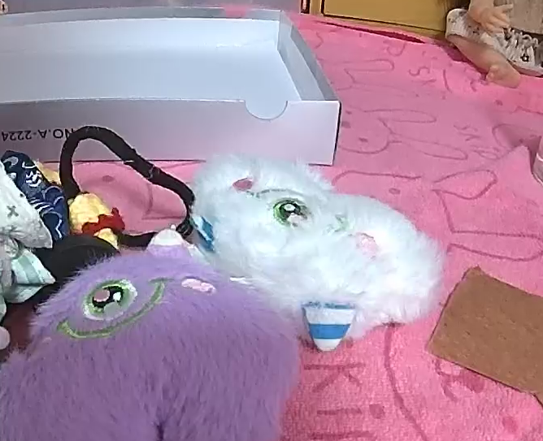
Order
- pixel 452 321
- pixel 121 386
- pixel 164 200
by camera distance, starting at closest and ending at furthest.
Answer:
1. pixel 121 386
2. pixel 452 321
3. pixel 164 200

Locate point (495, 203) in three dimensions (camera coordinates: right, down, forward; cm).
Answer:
(11.6, -1.2, 29.9)

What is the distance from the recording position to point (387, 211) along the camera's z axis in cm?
19.6

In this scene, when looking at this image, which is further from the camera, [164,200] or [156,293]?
[164,200]

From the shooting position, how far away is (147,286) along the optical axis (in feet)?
0.507

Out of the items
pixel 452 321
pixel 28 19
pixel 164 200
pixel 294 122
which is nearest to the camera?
pixel 452 321

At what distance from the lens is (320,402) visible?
175 millimetres

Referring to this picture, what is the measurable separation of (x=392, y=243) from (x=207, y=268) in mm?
58

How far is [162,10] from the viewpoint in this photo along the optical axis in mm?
469

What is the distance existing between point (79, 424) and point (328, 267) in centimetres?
8.5

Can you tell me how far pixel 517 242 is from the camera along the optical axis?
0.270 m

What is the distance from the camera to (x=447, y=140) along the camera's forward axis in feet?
1.200

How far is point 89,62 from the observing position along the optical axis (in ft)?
1.387

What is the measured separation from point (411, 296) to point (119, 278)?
0.090 m

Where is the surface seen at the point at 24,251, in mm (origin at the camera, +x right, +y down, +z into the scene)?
(-68, 7, 158)

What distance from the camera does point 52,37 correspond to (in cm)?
45.5

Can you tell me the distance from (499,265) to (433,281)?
0.077 m

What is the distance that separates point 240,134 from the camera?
0.291m

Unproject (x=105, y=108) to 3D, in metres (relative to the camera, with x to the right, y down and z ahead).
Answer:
(-0.076, -0.055, 0.276)

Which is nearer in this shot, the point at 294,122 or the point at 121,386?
the point at 121,386

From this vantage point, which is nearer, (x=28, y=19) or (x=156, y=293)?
(x=156, y=293)

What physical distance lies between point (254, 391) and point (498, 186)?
224mm
